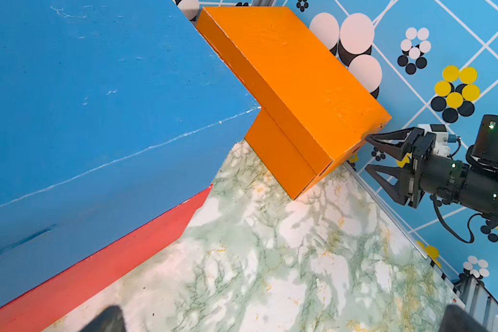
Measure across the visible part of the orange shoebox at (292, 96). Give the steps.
Actual size ≈ 34.1 cm
Opposite edges: (221, 6), (343, 160)
Size in the image = √((343 − 221)² + (160 − 6)²) = 196 px
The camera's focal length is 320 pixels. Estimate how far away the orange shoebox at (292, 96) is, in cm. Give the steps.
Distance = focal length × actual size / size in the image = 320 × 34.1 / 196 = 55.7 cm
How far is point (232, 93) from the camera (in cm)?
26.4
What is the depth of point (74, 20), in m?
0.225
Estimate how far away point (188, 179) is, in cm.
27.8
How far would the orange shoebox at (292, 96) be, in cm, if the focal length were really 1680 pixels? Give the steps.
Distance = focal length × actual size / size in the image = 1680 × 34.1 / 196 = 292.3 cm
